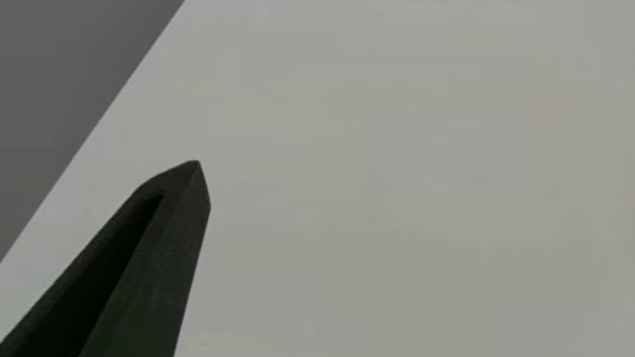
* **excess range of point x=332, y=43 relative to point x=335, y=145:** 0.100 meters
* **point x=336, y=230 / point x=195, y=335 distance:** 0.096 meters
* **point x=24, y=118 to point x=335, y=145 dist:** 0.531 meters
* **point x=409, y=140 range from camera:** 0.491 meters
